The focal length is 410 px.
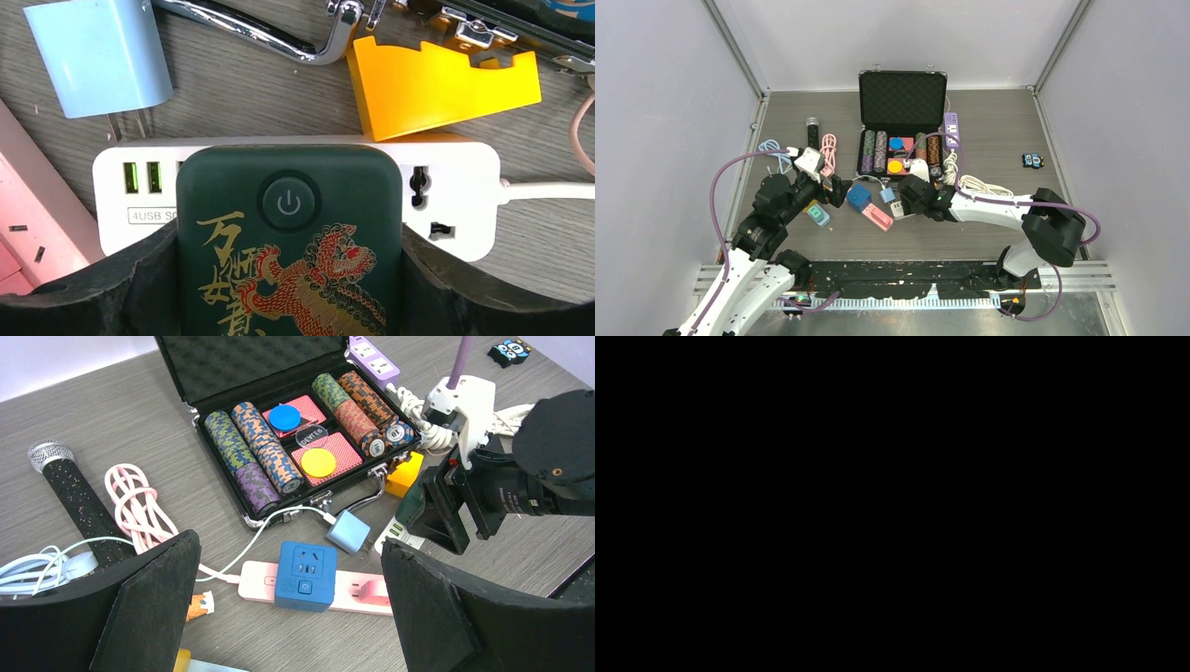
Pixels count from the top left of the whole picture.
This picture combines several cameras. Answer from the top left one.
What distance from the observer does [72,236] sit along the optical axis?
6.47 inches

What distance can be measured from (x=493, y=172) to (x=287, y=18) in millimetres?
101

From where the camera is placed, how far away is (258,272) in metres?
0.10

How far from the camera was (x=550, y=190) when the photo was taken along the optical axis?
17.5 centimetres

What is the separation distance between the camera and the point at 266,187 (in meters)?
0.10

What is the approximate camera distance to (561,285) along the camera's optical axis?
0.627 feet

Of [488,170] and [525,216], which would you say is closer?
[488,170]

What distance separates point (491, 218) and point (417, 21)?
82 millimetres

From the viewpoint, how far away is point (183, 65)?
17.1 cm

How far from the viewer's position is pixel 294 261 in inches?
3.86

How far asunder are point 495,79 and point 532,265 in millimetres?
99

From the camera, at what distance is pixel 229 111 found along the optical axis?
0.17 m

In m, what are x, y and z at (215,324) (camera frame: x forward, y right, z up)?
(0.100, -0.020, -0.039)

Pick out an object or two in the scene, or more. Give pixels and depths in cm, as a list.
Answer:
- dark green cube plug (288, 256): 9.8 cm
- white power strip (461, 201): 15.2 cm

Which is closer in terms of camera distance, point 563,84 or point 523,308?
point 523,308

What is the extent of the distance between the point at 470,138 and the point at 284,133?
76 millimetres

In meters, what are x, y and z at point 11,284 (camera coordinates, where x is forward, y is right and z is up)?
(0.156, -0.111, -0.045)

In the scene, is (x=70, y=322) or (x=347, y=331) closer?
(x=70, y=322)
